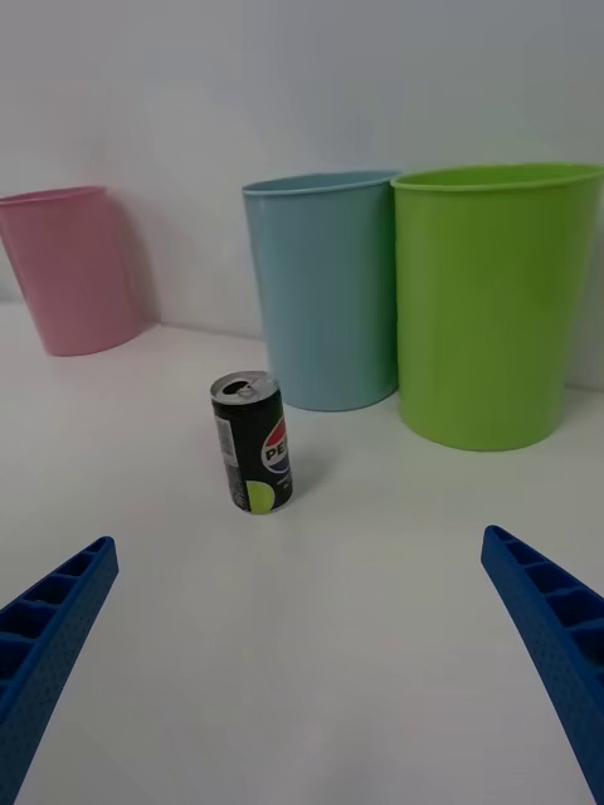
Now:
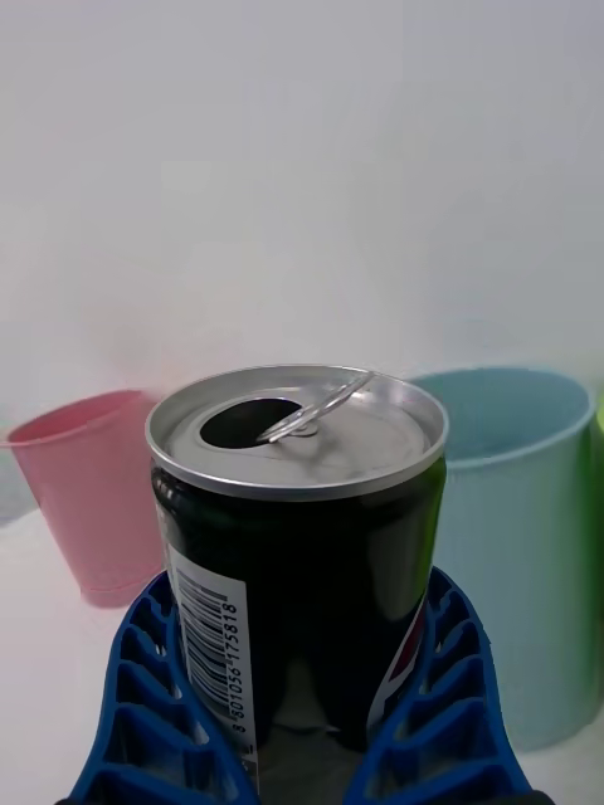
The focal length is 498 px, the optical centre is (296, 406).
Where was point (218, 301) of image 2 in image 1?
[173, 108]
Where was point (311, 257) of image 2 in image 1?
[247, 75]
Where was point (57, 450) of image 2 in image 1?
[32, 214]
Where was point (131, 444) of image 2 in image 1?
[93, 224]
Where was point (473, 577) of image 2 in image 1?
[310, 282]
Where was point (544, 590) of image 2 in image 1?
[353, 297]
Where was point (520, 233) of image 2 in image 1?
[388, 68]
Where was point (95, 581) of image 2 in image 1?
[55, 334]
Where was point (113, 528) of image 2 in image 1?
[74, 290]
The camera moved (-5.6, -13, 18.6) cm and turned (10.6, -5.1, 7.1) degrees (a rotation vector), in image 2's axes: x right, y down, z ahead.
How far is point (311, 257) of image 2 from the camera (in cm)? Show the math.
In image 1: (247, 75)
Lens distortion: too large to triangulate
Depth ~ 43.4 cm
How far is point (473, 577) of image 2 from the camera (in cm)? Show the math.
In image 1: (310, 282)
Lens distortion: small
Corrected for the turn = (310, 282) rotated by (-10.6, 5.1, -7.1) degrees = (344, 373)
Parallax in y = 373 - 577 = -204 px
Pixels from centre = 373 - 406 = -33 px
Depth = (focal length * move down - pixels from centre * move ahead) / parallax = (498 * (-13) - (-33) * 18.6) / (-204) = (-6474 - (-613.8)) / (-204) = -5860.2 / (-204) = 28.7 cm
